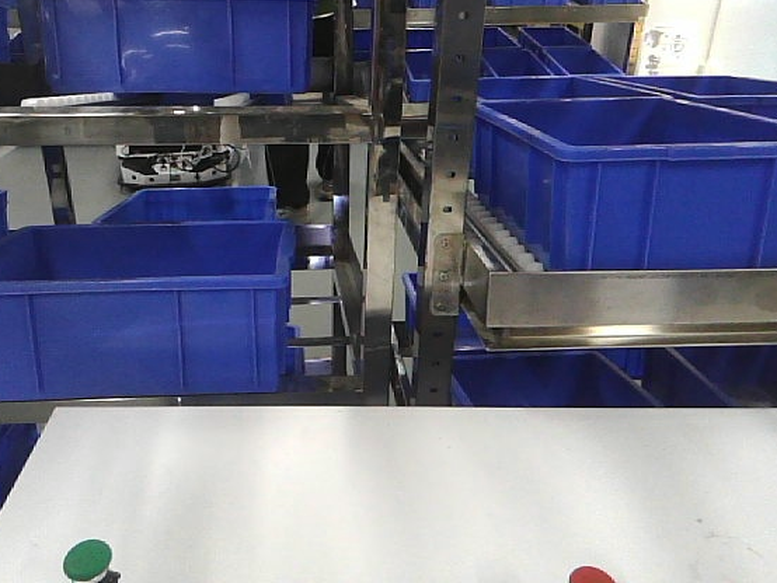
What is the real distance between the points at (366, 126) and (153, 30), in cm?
54.3
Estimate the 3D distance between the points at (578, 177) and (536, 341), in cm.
21.0
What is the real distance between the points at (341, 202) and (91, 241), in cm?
68.0
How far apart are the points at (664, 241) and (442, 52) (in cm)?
34.8
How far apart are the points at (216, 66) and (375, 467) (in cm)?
74.3
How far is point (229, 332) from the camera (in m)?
0.936
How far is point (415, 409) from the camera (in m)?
0.851
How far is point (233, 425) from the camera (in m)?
0.833
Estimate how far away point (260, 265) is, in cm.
125.0
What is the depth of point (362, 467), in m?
0.771
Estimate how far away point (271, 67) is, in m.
1.202
